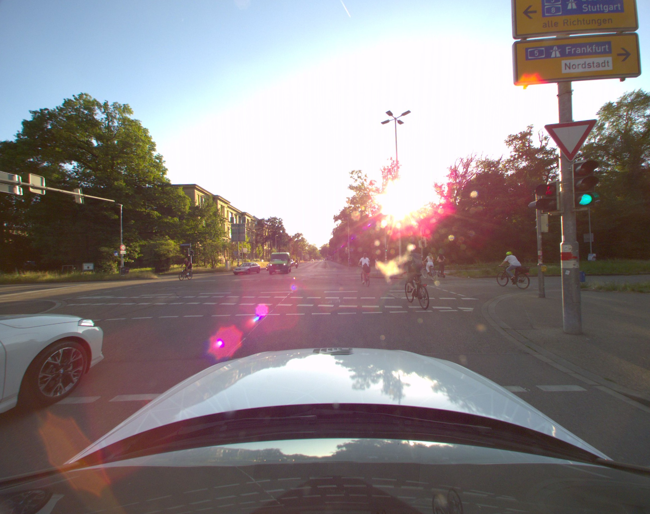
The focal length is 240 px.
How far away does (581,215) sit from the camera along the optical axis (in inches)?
1270

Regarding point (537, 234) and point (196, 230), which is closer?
point (537, 234)

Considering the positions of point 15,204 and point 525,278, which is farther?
point 15,204

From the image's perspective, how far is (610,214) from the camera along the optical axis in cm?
3130

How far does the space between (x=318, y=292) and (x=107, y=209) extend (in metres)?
43.5

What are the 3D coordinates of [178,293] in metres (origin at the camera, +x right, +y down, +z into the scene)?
(-7.44, 1.86, 11.96)

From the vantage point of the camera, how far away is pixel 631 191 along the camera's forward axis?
32.1 m

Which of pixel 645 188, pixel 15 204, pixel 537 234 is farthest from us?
pixel 645 188

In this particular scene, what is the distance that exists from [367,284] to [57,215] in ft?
133

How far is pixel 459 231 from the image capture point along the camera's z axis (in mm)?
33422

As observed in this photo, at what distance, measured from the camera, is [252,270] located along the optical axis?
28.8 meters

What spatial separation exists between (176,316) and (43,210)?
3845 cm

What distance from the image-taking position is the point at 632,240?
34202 mm

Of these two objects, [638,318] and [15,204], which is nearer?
[638,318]

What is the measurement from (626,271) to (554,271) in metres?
4.97

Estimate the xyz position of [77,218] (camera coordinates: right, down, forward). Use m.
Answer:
(-34.60, -5.04, 33.36)

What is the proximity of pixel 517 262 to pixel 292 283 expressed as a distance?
38.2ft

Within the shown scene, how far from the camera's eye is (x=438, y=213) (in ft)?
140

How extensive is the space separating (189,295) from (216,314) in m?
5.49

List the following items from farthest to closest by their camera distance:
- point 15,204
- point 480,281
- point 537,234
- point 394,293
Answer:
point 15,204 > point 537,234 > point 480,281 > point 394,293

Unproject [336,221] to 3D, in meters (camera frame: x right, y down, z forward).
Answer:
(1.41, -6.56, 47.12)

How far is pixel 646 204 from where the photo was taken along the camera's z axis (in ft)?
112

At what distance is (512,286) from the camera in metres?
11.7
